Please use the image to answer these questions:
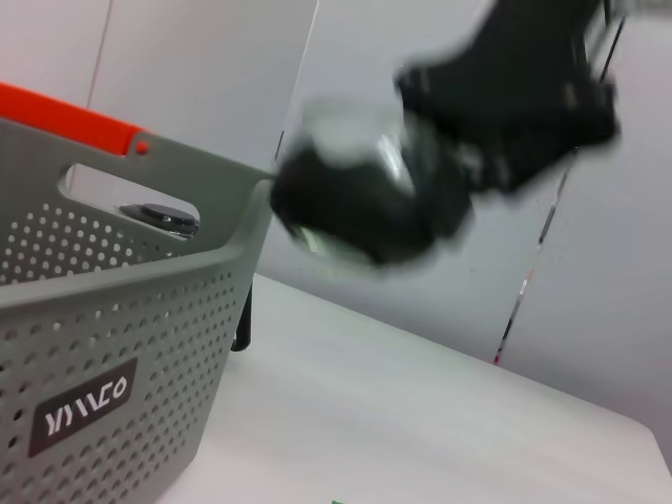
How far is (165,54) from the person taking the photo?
2.103 ft

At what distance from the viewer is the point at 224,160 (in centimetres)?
42.0

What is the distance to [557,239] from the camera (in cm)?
86.0

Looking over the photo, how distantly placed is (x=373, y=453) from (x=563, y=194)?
50.7 centimetres

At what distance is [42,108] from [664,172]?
2.375 ft

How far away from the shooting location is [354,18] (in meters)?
0.90

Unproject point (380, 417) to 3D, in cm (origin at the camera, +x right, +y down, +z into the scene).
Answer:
(4.5, 14.2, 56.5)

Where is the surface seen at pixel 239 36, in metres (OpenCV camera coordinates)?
(-0.105, -0.259, 0.756)

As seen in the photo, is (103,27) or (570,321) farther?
(570,321)

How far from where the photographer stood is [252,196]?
13.20 inches

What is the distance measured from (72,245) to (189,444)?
17.4 centimetres

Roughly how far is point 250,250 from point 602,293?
650mm

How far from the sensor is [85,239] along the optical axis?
455 millimetres

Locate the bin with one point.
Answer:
(106, 348)

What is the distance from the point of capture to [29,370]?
0.21 meters

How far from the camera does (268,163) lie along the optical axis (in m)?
0.94

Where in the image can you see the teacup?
(362, 201)

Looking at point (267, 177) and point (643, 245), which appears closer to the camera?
point (267, 177)

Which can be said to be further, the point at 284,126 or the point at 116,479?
the point at 284,126
